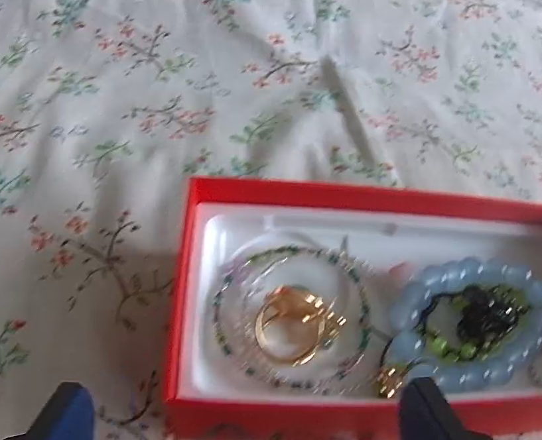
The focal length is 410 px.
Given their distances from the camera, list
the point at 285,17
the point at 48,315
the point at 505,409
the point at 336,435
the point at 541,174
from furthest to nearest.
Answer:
the point at 285,17 > the point at 541,174 > the point at 48,315 > the point at 336,435 > the point at 505,409

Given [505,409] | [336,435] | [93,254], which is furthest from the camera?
[93,254]

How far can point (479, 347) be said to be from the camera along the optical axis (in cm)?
17.5

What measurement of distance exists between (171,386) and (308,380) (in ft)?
0.17

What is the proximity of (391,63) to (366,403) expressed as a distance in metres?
0.32

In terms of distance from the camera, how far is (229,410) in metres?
0.14

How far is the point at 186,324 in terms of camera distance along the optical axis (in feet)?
0.56

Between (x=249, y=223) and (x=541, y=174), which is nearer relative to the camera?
(x=249, y=223)

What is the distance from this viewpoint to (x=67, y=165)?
0.849ft

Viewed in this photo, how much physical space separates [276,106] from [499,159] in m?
0.16

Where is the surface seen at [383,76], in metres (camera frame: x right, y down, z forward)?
(0.090, -0.116, 0.376)

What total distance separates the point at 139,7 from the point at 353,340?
0.31 metres

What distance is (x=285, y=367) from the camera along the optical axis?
17.1cm

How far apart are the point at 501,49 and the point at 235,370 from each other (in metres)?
0.39

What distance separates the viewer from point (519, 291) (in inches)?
7.55

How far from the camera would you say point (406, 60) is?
390mm

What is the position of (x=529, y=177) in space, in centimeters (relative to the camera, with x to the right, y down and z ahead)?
(17.5, -3.1, 30.1)

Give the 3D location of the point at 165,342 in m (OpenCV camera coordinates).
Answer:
(-0.046, 0.054, 0.207)

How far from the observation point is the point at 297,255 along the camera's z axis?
201 mm

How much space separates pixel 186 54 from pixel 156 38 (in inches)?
1.17

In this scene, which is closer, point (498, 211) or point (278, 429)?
point (278, 429)

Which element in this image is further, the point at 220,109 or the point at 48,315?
the point at 220,109

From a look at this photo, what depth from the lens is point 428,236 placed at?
209 millimetres
